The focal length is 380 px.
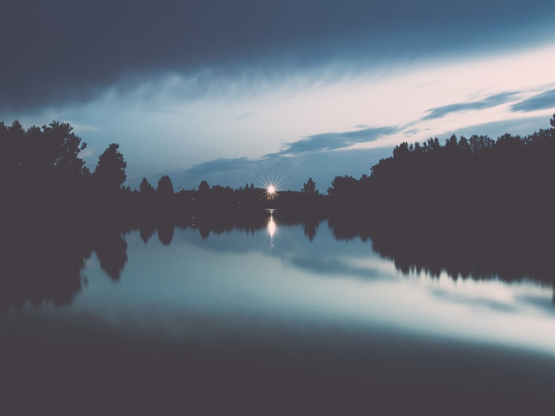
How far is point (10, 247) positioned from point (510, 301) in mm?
42269

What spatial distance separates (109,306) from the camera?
16565 millimetres

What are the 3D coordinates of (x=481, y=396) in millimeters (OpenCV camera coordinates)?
(4570, 4237, 8455)

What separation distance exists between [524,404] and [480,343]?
4.17 metres

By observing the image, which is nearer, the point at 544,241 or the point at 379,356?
the point at 379,356

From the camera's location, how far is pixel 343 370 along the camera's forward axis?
9743 millimetres

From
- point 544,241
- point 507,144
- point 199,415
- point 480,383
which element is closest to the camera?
point 199,415

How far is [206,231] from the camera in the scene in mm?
66115

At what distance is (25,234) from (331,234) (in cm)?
4387

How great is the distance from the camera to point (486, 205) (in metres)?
78.9

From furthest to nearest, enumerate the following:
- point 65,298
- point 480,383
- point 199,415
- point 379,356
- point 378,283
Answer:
point 378,283 > point 65,298 > point 379,356 > point 480,383 > point 199,415

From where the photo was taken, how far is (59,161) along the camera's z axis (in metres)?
77.2

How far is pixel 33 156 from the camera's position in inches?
2714

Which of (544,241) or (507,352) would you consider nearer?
(507,352)

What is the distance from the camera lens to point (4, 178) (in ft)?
207

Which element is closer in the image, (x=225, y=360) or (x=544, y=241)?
(x=225, y=360)

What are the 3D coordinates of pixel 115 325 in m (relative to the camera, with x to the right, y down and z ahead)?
(-5.93, 4.33, 13.77)

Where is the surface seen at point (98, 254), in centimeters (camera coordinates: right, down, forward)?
(-1619, 424, 3394)

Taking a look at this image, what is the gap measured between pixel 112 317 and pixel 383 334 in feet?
34.1

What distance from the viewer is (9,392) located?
845 cm

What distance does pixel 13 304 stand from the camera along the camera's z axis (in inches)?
643

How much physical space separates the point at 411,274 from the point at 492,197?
62.9 meters

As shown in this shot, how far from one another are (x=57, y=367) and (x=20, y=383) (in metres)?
0.99
